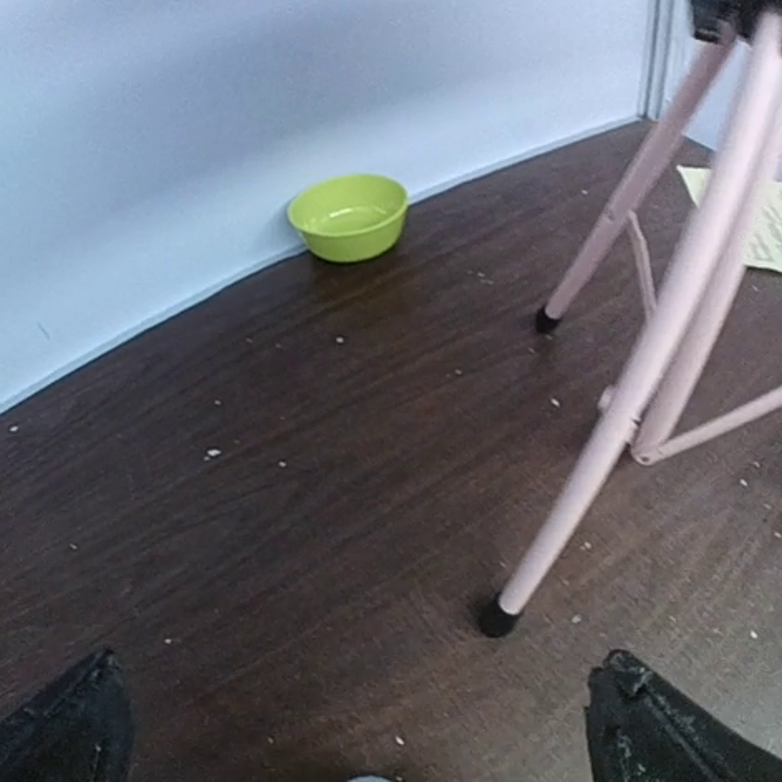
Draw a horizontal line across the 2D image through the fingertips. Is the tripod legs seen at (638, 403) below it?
No
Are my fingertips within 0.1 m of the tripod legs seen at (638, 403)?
No
